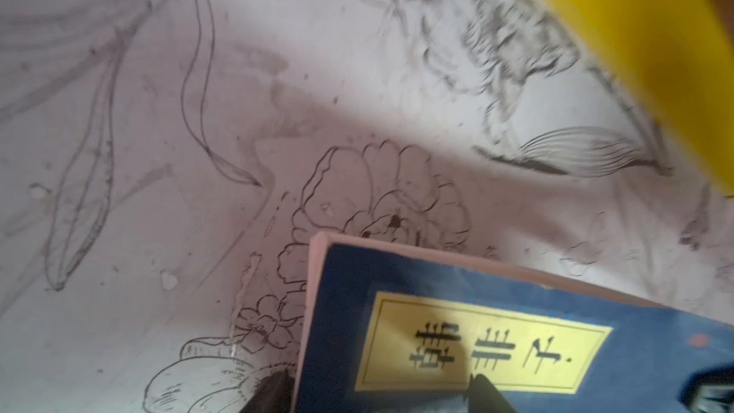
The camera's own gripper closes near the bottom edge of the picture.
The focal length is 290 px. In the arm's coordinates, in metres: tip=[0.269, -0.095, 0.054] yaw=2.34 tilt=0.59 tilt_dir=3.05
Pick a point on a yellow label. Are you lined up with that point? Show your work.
Yellow label: at (433, 342)
Going straight down, the gripper lands at: (376, 393)
Gap right in the image: about 0.012 m
Gap up in the image: about 0.020 m
Image right, in the arm's axes = (cos(yaw), sin(yaw)) = (cos(2.34), sin(2.34)) = (-0.696, 0.718)
Image up, in the arm's axes = (-sin(yaw), cos(yaw)) = (-0.718, -0.696)
Move = gap right * image right + gap up * image up = 0.012 * (-0.696, 0.718) + 0.020 * (-0.718, -0.696) = (-0.023, -0.005) m
Goal = tip + move = (0.269, -0.095) + (-0.023, -0.005) = (0.246, -0.100) m
Distance to move = sqrt((-0.023)^2 + (-0.005)^2) = 0.024 m
Lined up (within 0.02 m)? 0.024 >= 0.02, so no
